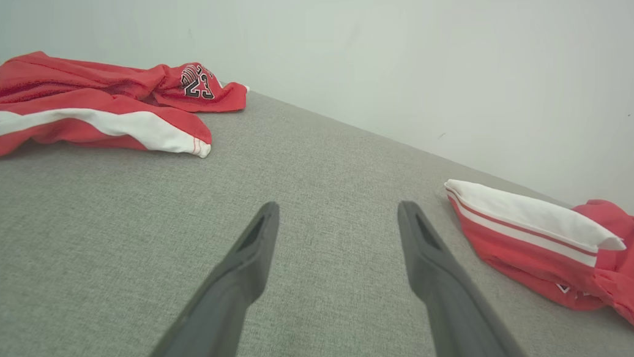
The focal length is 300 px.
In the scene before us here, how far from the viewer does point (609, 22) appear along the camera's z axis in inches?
21.57

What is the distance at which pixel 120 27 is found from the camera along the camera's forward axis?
672 mm

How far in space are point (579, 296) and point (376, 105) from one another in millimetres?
517

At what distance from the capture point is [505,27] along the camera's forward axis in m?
0.579

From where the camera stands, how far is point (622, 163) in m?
0.656

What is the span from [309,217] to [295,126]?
19.0 centimetres

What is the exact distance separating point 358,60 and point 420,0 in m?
0.157

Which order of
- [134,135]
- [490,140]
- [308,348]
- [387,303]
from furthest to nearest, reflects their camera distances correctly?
[490,140], [134,135], [387,303], [308,348]

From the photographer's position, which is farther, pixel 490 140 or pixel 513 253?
pixel 490 140

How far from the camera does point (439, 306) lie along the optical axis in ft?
0.228

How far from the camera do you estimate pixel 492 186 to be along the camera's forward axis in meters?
0.463

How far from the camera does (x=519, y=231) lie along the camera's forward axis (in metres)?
0.259

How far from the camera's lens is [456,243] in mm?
286

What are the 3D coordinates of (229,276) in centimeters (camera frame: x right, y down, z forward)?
(-2.2, 2.5, 7.5)

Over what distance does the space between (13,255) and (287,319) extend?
175mm

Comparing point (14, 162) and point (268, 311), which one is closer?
point (268, 311)

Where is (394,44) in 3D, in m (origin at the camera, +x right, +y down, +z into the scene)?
(0.159, -0.273, 0.618)

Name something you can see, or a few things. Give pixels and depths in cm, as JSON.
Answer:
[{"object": "garment", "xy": [554, 239], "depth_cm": 24.0}]
